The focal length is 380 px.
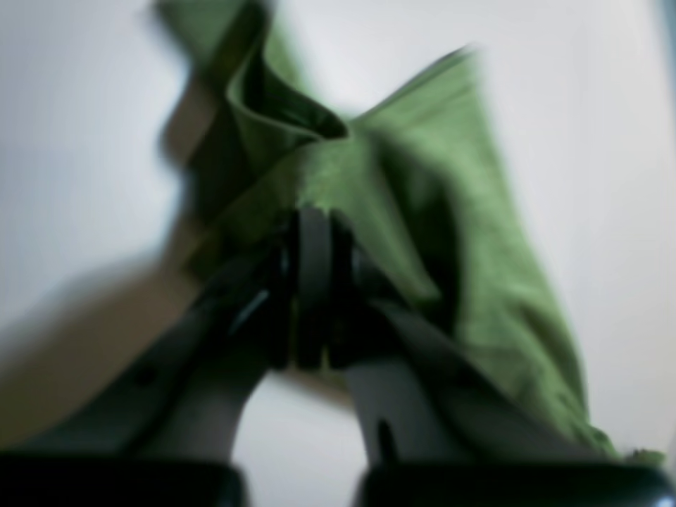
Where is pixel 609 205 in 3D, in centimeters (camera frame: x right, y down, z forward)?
(24.0, -4.2, 36.2)

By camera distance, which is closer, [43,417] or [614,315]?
[43,417]

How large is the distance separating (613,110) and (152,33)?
1.297 ft

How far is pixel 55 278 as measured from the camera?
0.11 meters

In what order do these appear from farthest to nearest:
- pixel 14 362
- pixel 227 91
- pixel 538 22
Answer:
1. pixel 538 22
2. pixel 227 91
3. pixel 14 362

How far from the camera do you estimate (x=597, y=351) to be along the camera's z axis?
0.36 m

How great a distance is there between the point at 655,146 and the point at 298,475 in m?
0.51

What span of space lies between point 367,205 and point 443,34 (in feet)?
0.37

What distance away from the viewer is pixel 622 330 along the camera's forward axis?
39.7 cm

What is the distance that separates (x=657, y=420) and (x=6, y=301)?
65.0 centimetres

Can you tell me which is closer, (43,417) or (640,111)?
(43,417)

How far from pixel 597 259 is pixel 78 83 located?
0.39m

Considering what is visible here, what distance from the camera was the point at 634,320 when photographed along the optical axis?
0.42 metres

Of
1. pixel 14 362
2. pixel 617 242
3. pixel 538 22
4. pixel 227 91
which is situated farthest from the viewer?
pixel 617 242

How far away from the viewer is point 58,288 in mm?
113

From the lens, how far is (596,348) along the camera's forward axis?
1.174 feet

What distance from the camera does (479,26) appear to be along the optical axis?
237 millimetres

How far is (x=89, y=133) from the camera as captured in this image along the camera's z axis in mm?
118

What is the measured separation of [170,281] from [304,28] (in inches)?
4.74

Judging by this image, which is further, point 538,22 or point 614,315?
point 614,315

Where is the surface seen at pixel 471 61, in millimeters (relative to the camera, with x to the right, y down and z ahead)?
(78, -113, 234)

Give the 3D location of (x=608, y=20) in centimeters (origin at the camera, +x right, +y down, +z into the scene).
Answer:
(23.7, -20.6, 35.9)

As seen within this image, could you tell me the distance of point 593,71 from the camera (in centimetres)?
33.7
